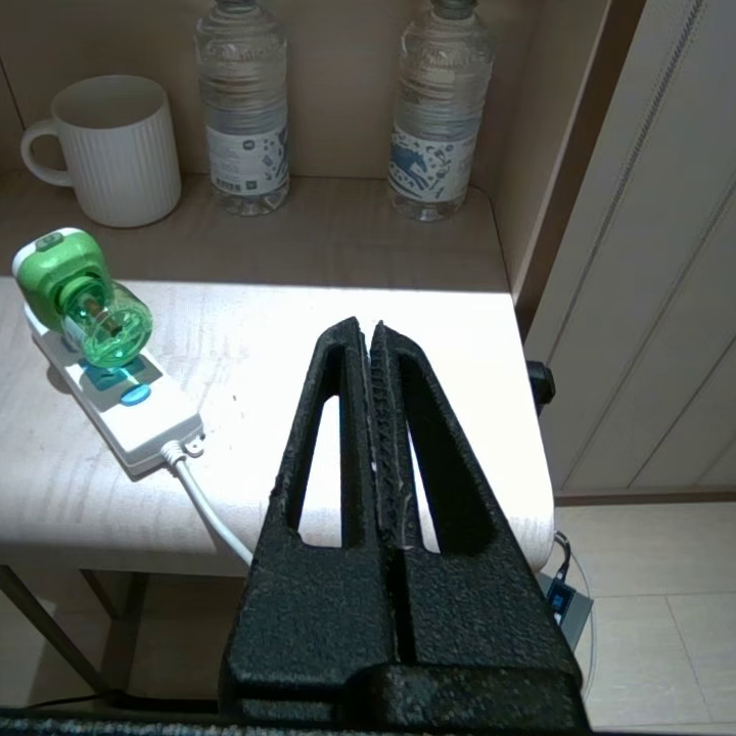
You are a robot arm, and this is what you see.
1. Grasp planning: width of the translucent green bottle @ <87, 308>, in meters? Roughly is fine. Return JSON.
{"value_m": 0.05}
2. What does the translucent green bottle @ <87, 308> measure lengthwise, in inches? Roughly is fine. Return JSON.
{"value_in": 4}
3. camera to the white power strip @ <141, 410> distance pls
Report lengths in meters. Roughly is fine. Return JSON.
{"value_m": 0.43}
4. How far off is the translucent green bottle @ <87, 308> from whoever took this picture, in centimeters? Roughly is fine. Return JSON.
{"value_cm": 41}
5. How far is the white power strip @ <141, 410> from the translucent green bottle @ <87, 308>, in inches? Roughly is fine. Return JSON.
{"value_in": 3}
